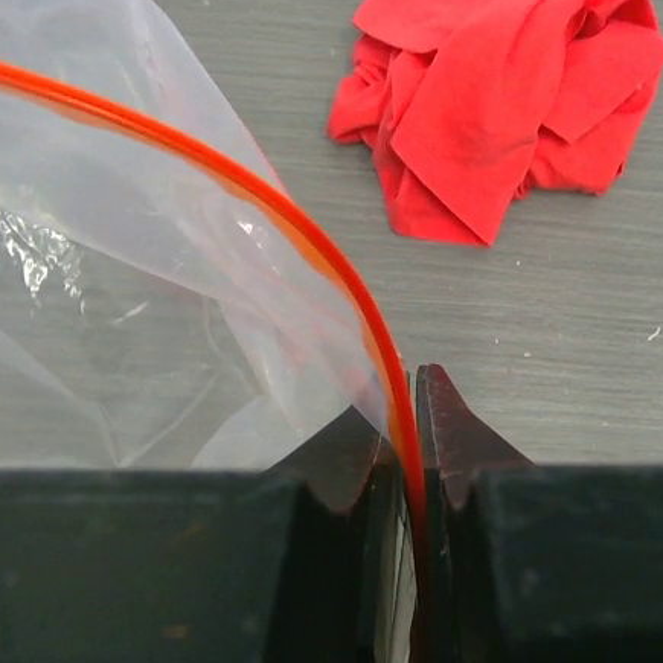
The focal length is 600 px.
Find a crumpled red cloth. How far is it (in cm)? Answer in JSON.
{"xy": [496, 76], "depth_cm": 34.2}
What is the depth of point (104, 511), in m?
0.034
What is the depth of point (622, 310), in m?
0.401
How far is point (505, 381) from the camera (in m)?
0.381
